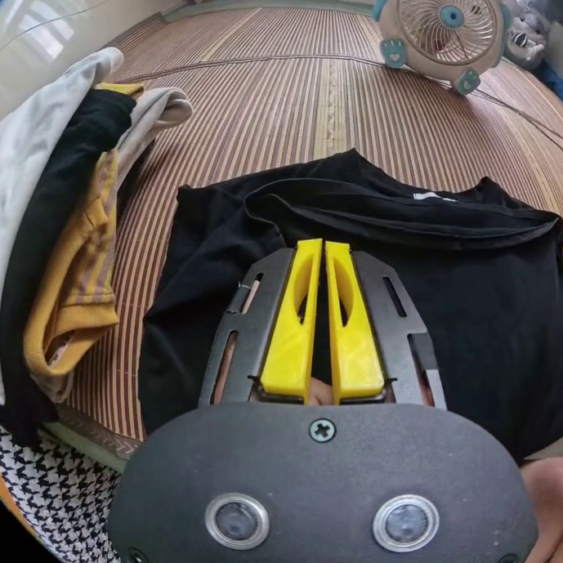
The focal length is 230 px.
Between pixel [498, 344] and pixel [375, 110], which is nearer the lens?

pixel [498, 344]

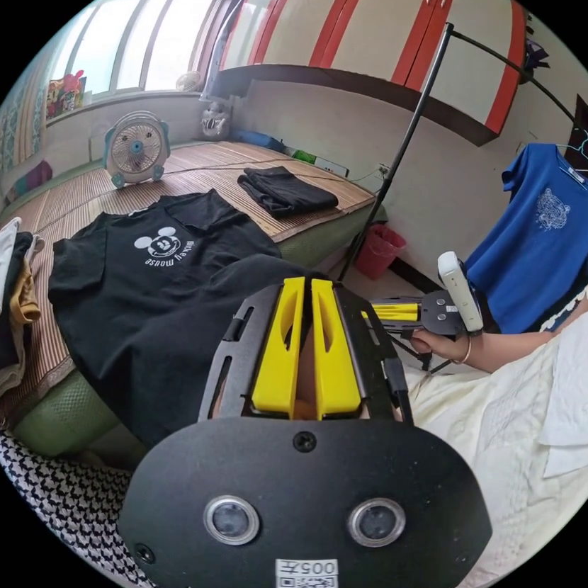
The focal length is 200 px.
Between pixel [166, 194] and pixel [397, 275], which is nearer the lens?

pixel [166, 194]

